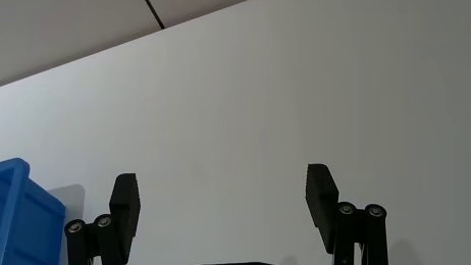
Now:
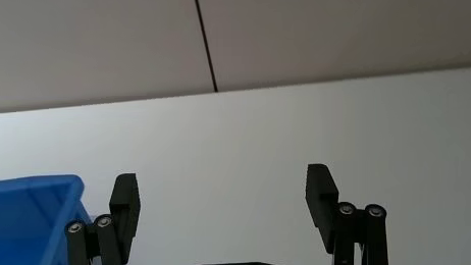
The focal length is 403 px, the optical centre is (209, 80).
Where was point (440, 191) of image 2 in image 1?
[398, 83]
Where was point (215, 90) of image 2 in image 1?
[161, 27]
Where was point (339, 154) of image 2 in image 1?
[293, 67]
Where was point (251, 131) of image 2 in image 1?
[202, 64]
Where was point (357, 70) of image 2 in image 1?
out of view
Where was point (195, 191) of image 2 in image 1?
[153, 140]
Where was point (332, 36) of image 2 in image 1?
out of view
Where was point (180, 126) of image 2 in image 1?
[131, 75]
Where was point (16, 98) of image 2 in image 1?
out of view
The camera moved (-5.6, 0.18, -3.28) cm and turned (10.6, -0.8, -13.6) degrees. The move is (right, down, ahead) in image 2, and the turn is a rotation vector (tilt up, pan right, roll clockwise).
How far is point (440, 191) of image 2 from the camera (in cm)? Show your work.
In image 1: (398, 83)
Lens distortion: small
With the camera's turn undone = (398, 83) rotated by (-10.6, 0.8, 13.6) degrees = (395, 205)
Disparity in x = 395 − 440 = -45 px
Pixels from centre = 395 − 209 = 186 px
Depth = (focal length × move right − pixels from centre × move ahead) ÷ disparity = (403 × (-5.6) − 186 × (-3.28)) ÷ (-45) = (-2256.8 − (-610.08)) ÷ (-45) = -1646.72 ÷ (-45) = 36.6 cm
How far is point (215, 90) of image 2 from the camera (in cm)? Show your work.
In image 1: (161, 27)
Lens distortion: small
With the camera's turn undone = (161, 27) rotated by (-10.6, 0.8, 13.6) degrees = (172, 92)
Disparity in x = 172 − 215 = -43 px
Pixels from centre = 172 − 209 = -37 px
Depth = (focal length × move right − pixels from centre × move ahead) ÷ disparity = (403 × (-5.6) − (-37) × (-3.28)) ÷ (-43) = (-2256.8 − 121.36) ÷ (-43) = -2378.16 ÷ (-43) = 55.3 cm
